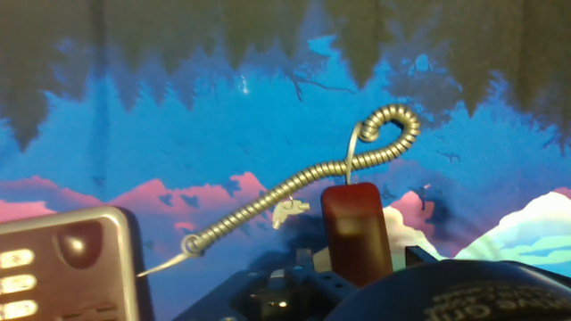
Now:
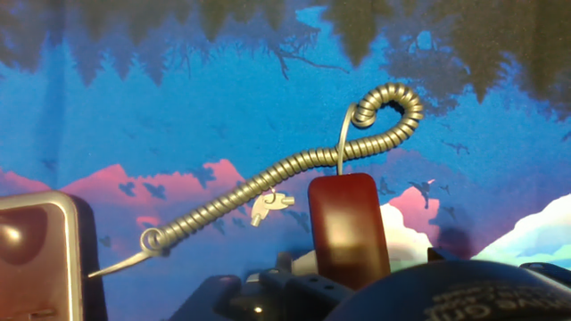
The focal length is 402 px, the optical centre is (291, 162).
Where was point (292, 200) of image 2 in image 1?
[307, 205]
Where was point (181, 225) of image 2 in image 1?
[214, 230]
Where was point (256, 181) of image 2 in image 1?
[276, 191]
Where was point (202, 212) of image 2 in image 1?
[232, 219]
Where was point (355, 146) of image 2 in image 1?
[361, 159]
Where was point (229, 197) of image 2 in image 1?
[254, 205]
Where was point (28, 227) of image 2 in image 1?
[88, 238]
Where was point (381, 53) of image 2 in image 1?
[383, 75]
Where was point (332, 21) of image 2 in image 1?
[340, 49]
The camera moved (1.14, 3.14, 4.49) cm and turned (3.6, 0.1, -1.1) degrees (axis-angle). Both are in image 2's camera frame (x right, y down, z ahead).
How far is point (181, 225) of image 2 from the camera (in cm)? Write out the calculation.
Same point in image 1: (214, 230)
Lens distortion: small
Corrected for the turn = (214, 230) rotated by (-3.6, -0.1, 1.1) degrees = (211, 255)
Shift in x = 211 - 181 = 30 px
Pixels from centre = 211 - 291 = -80 px
Depth = (focal length × move right - pixels from centre × move ahead) / shift = (402 × 1.14 - (-80) × 4.49) / 30 = (458.28 - (-359.2)) / 30 = 817.48 / 30 = 27.2 cm
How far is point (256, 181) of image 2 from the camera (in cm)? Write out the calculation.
Same point in image 1: (276, 191)
Lens distortion: small
Corrected for the turn = (276, 191) rotated by (-3.6, -0.1, 1.1) degrees = (274, 216)
Shift in y = 216 - 181 = 35 px
Pixels from centre = 216 - 162 = 54 px
Depth = (focal length × move down - pixels from centre × move ahead) / shift = (402 × 3.14 - 54 × 4.49) / 35 = (1262.28 - 242.46) / 35 = 1019.82 / 35 = 29.1 cm
